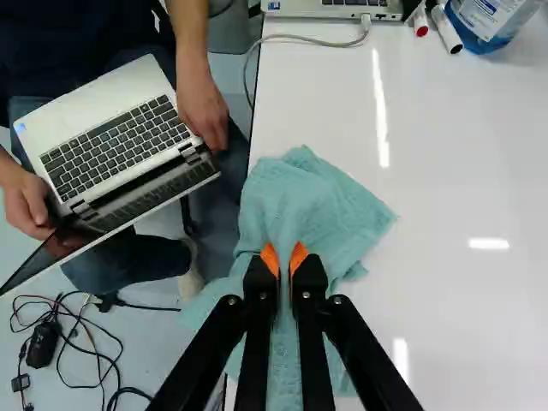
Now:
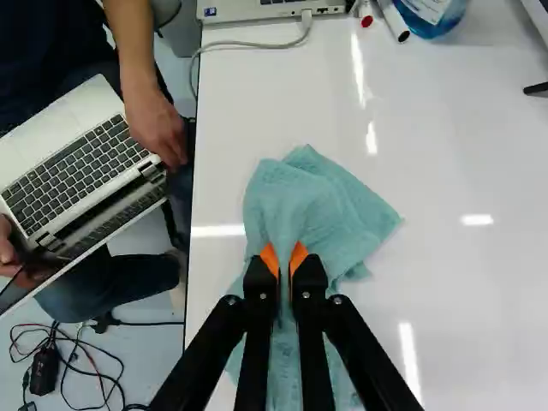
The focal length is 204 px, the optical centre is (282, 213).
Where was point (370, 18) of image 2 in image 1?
[425, 28]
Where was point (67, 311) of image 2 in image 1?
[92, 281]
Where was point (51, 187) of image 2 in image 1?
[92, 156]
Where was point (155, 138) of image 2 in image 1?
[203, 119]
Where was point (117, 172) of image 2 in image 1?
[158, 150]
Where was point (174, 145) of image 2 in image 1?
[218, 130]
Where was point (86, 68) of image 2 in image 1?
[135, 49]
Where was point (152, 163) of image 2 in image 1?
[192, 145]
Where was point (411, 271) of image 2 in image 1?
[456, 268]
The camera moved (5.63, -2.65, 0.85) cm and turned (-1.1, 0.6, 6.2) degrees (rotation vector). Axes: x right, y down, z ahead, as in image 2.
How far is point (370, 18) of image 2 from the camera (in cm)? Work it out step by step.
In image 1: (425, 28)
Lens distortion: too large to triangulate
Estimated depth ≈ 28.6 cm
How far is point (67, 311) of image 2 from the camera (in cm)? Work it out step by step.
In image 1: (92, 281)
Lens distortion: too large to triangulate
Estimated depth ≈ 39.0 cm
